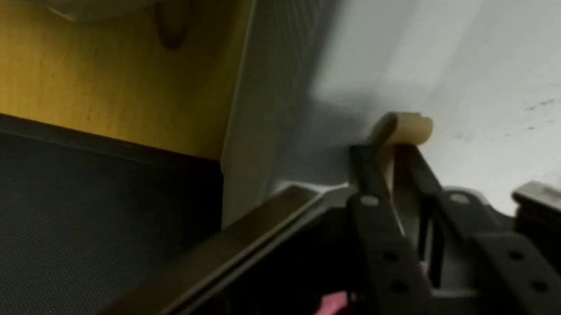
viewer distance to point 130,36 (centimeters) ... 32.6
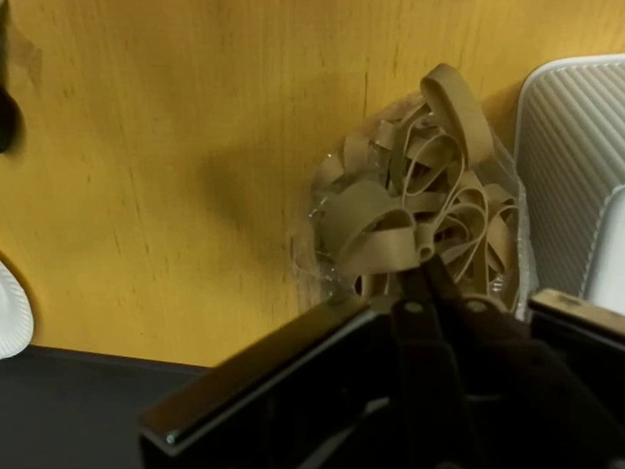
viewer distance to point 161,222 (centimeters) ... 46.8
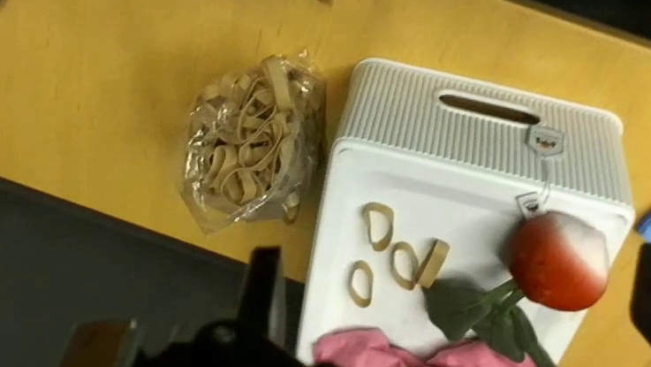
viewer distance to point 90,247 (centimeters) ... 90.8
